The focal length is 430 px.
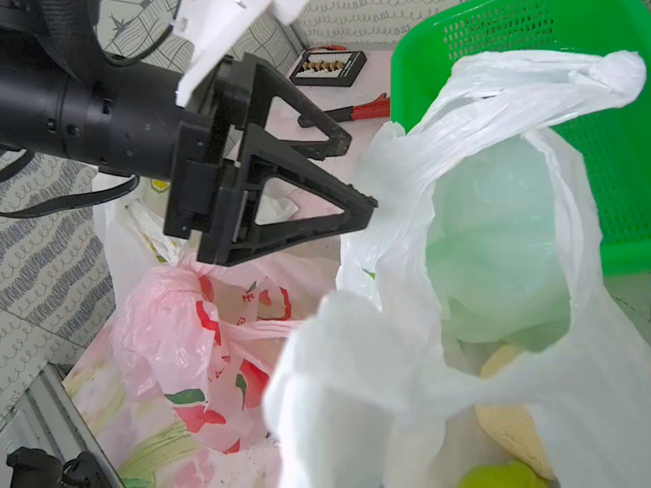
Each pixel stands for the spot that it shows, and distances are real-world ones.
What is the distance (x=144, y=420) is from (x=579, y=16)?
0.72m

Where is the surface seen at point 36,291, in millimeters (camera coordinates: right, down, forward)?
(-450, 65, 683)

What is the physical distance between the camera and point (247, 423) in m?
0.43

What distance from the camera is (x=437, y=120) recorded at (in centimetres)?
25.6

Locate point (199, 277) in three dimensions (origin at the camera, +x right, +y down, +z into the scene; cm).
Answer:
(-11.9, 2.7, 41.3)

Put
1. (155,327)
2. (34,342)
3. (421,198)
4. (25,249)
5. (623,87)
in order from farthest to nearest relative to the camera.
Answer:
(34,342)
(25,249)
(155,327)
(421,198)
(623,87)

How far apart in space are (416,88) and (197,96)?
413 millimetres

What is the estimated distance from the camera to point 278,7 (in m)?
0.18

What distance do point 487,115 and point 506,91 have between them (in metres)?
0.02

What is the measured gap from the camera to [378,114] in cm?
63.7

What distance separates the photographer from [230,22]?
183 millimetres

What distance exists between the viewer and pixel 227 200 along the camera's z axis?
0.19 m

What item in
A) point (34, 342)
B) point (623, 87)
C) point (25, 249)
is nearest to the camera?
point (623, 87)

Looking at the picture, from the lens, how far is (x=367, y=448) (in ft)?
0.28

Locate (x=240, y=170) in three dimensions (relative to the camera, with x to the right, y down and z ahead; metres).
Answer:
(-0.037, -0.031, 0.183)

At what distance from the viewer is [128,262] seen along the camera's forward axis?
0.51 meters

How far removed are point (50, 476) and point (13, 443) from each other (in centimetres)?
28.8

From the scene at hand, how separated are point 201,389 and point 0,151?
21.7 cm

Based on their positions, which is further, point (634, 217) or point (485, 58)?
point (634, 217)

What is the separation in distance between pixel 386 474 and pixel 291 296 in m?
0.38

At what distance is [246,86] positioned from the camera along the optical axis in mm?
222

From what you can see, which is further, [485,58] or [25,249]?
[25,249]

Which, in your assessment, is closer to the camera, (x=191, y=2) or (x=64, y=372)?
(x=191, y=2)
